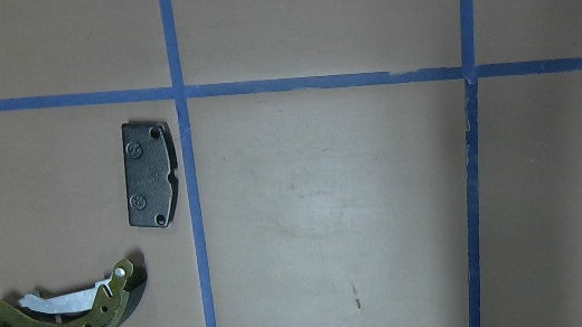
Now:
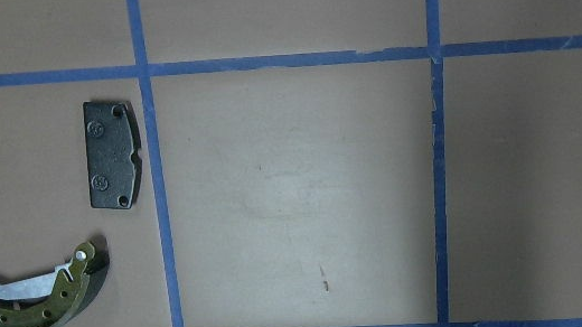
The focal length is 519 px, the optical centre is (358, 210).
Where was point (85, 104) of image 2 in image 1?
[123, 126]
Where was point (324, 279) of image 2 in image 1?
[356, 297]
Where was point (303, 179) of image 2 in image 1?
[336, 199]
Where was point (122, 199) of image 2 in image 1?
[159, 218]
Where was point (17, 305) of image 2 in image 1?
[59, 318]
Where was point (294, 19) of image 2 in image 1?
[328, 41]
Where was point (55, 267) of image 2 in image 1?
[95, 282]
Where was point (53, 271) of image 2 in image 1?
[93, 287]
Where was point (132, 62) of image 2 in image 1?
[169, 83]
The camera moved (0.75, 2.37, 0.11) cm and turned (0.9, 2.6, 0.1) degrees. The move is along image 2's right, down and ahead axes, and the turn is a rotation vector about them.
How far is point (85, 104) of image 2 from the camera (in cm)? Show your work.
Match in image 1: (123, 126)
Lens distortion: small
Without the rotation = (123, 126) rotated by (-0.9, -2.6, -0.1) degrees = (94, 133)
Shift in y = 133 − 104 = 29 px
Pixels from centre = 133 − 210 = -77 px
Depth = (focal length × move down − pixels from centre × move ahead) ÷ shift = (519 × 2.37 − (-77) × 0.11) ÷ 29 = (1230.03 − (-8.47)) ÷ 29 = 1238.5 ÷ 29 = 42.7 cm
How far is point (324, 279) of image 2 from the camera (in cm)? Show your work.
Match in image 1: (356, 297)
Lens distortion: small
Without the rotation = (356, 297) rotated by (-0.9, -2.6, -0.1) degrees = (333, 306)
Shift in y = 306 − 279 = 27 px
Pixels from centre = 306 − 210 = 96 px
Depth = (focal length × move down − pixels from centre × move ahead) ÷ shift = (519 × 2.37 − 96 × 0.11) ÷ 27 = (1230.03 − 10.56) ÷ 27 = 1219.47 ÷ 27 = 45.2 cm
